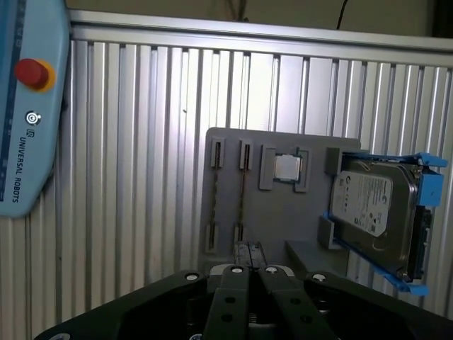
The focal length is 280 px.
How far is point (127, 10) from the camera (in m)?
0.35
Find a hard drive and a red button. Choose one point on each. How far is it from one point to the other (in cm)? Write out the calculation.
Hard drive: at (383, 195), depth ≈ 26.6 cm
Red button: at (30, 72), depth ≈ 30.2 cm
Offset in the image plane ≈ 38.7 cm
Depth offset = 30.2 − 26.6 = 3.6 cm
Total distance = √(offset in the image plane² + depth offset²) = √(38.7² + 3.6²) = 38.9 cm
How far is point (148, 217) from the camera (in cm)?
37.7
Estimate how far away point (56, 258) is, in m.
0.38
